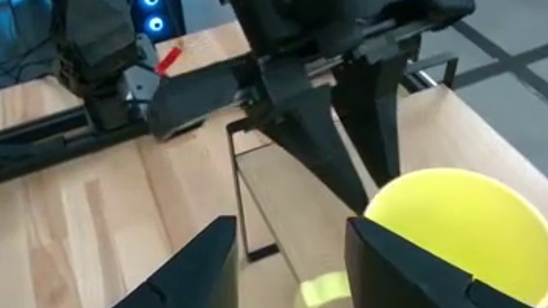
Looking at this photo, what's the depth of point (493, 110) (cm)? I'd estimate 188.7 centimeters.
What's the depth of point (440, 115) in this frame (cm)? Around 41.8 centimeters.
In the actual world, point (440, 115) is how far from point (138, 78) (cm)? My estimate is 37.2 centimeters.
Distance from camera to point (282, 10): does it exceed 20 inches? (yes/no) no
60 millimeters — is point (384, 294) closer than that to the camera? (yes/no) no
